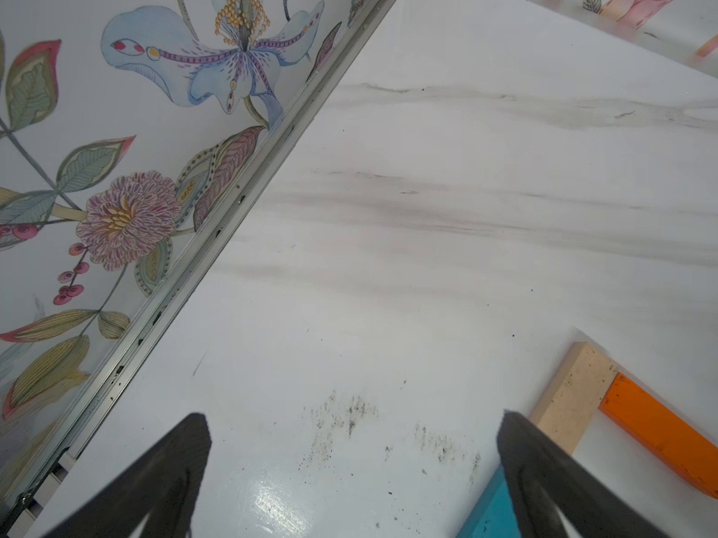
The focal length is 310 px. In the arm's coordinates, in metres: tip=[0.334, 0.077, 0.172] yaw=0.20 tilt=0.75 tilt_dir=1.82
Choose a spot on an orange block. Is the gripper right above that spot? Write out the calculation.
Orange block: at (665, 434)
Where the gripper would land: (363, 383)
Error right in the picture ≈ 0.219 m
Error up in the picture ≈ -0.032 m
Picture right, in the arm's axes = (cos(yaw), sin(yaw)) = (cos(0.20), sin(0.20)) = (0.980, 0.199)
Picture up, in the arm's axes = (-sin(yaw), cos(yaw)) = (-0.199, 0.980)
Move = error right × picture right + error up × picture up = 0.219 × (0.980, 0.199) + (-0.032) × (-0.199, 0.980) = (0.221, 0.012) m
New position = tip + move = (0.334, 0.077) + (0.221, 0.012) = (0.555, 0.089) m
Length of the move = √(0.221² + 0.012²) = 0.221 m
Lined up (within 0.02 m)? 0.221 ≥ 0.02, so no
